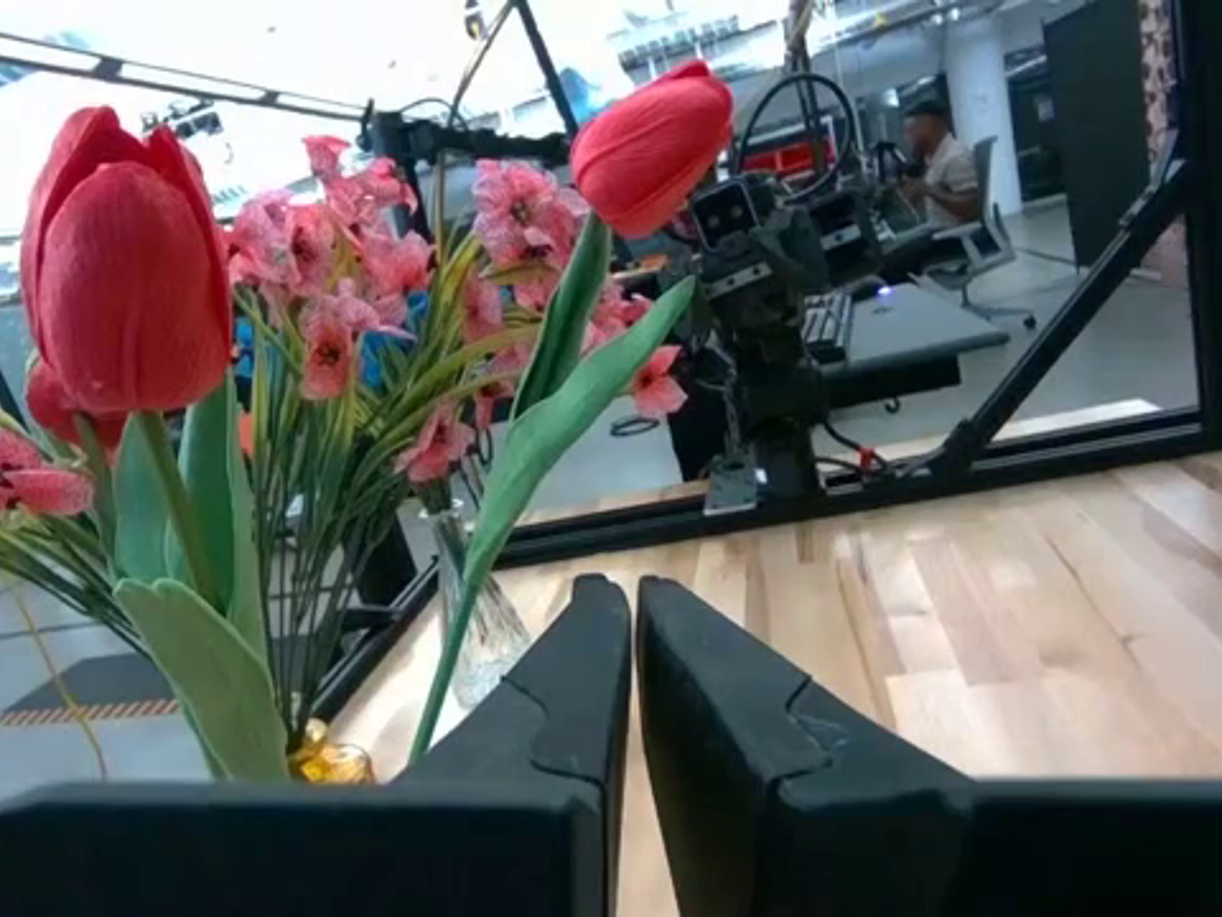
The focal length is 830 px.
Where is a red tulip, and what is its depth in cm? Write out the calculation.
Pixel: (123, 271)
Edges: (117, 120), (131, 407)
Size in pixels = √((131 - 117)² + (407 - 120)²) = 287 px
Actual size ≈ 4.4 cm
Distance = focal length × actual size / size in pixels = 830 × 4.4 / 287 = 12.7 cm
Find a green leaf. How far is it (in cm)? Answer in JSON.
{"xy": [212, 671], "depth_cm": 15.6}
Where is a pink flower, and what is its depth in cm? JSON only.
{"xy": [26, 485], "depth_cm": 22.1}
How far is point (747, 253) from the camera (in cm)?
59.9
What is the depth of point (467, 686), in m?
0.58
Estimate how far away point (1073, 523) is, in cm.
61.4
